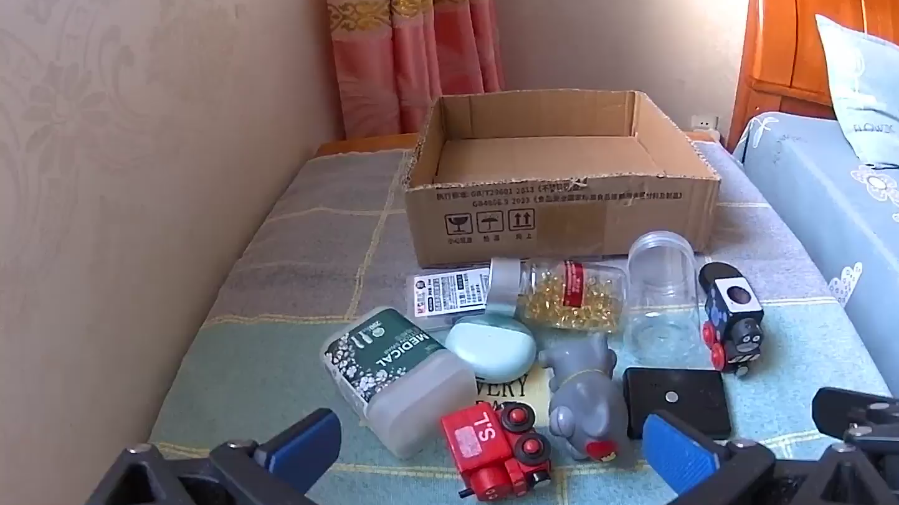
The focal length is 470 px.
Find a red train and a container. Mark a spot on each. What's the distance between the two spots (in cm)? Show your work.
Red train: at (499, 457), depth ≈ 22.9 cm
Container: at (396, 375), depth ≈ 25.3 cm
Gap in the image plane ≈ 6.9 cm
Depth gap = 25.3 - 22.9 = 2.4 cm
Total distance = √(gap in the image plane² + depth gap²) = √(6.9² + 2.4²) = 7.3 cm
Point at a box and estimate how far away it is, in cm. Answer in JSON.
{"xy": [579, 195], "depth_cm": 33.8}
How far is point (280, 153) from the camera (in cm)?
51.1
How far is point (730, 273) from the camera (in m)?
0.343
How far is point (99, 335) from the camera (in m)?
0.237
